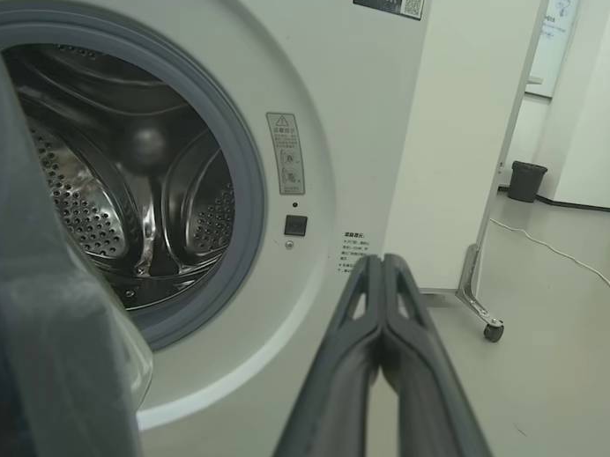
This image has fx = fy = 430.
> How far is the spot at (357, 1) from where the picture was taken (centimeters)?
35.4
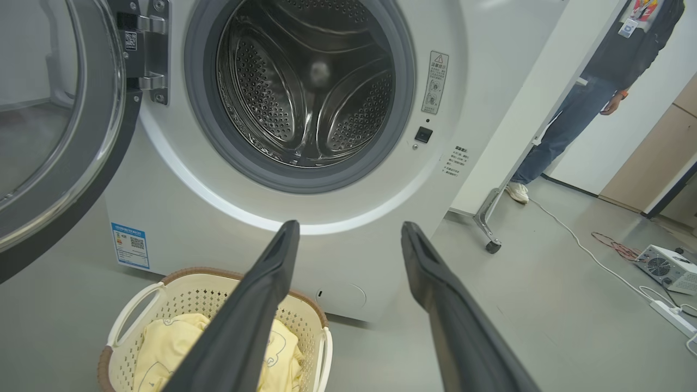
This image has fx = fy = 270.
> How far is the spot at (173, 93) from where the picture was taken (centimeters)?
38.0
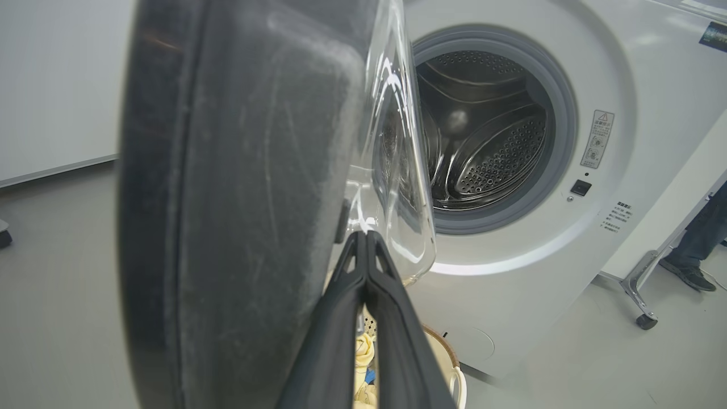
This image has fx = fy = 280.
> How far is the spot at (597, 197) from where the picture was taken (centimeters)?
40.3
